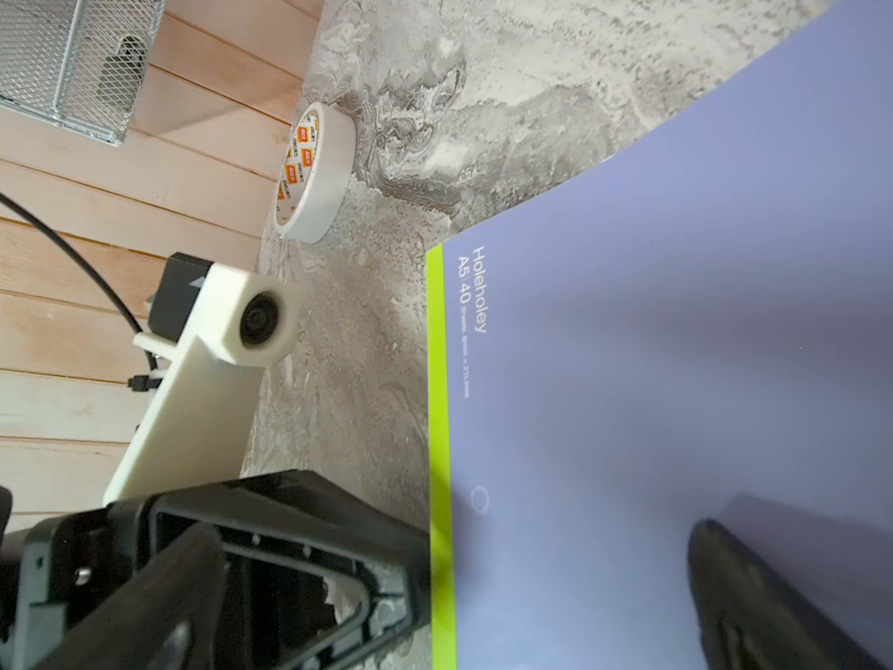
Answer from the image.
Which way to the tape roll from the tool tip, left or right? Left for the tape roll.
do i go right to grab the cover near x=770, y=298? yep
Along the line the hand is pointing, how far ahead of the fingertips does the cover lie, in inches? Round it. Close to 1 inch.
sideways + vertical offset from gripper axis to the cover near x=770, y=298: Go 2.4 inches right and 1.6 inches up.
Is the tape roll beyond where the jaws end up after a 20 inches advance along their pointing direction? nope
